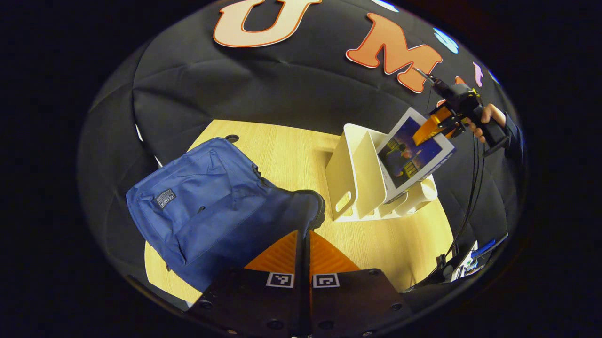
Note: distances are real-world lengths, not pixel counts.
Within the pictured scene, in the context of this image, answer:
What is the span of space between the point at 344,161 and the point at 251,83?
1.451 feet

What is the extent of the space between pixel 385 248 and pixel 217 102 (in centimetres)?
83.9

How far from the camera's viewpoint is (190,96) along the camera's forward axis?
1.312 ft

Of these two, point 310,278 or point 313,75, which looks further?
point 313,75

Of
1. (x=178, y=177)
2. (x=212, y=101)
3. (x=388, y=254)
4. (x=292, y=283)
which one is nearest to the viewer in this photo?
(x=292, y=283)

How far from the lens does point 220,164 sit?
1.019 feet

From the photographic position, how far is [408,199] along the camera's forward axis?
38.2 cm

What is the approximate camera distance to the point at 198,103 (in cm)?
44.7

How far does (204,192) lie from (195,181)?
38 millimetres

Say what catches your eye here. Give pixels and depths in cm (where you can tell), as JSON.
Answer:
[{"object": "dark-covered book", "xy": [414, 157]}, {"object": "counter", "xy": [292, 150], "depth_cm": 54.6}, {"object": "open blue fabric schoolbag", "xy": [201, 206], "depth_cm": 24.5}, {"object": "white plastic bookshelf", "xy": [357, 173]}]

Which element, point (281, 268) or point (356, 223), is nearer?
point (281, 268)

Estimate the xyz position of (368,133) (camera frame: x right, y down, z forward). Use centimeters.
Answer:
(20.8, -13.7, 40.6)

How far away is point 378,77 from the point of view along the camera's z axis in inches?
14.73

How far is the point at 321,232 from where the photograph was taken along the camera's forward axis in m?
0.353

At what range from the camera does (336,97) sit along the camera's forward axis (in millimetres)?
486

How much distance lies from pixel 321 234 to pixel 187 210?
314 mm

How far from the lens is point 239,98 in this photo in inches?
18.95

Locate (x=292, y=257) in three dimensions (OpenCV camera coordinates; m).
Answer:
(-0.005, 0.071, 0.094)
